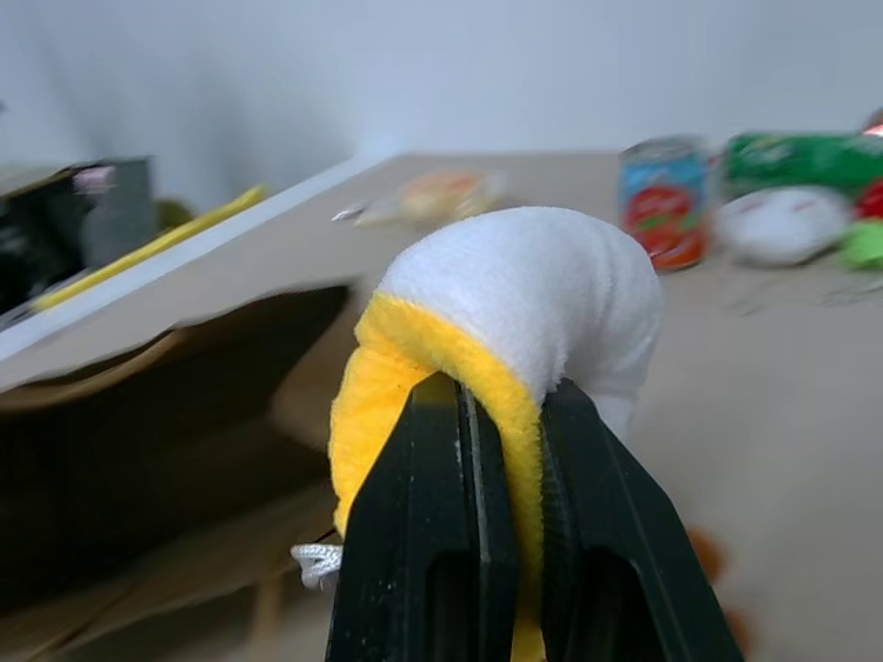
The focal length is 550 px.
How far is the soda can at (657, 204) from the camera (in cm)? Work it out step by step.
Actual size ≈ 6.3 cm
Endpoints: (620, 204), (708, 204)
Apparent size = 708 - 620 = 88 px
Depth = focal length * actual size / apparent size = 550 * 6.3 / 88 = 39.4 cm
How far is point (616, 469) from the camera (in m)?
0.064
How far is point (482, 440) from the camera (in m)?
0.067
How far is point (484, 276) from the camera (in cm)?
8.1
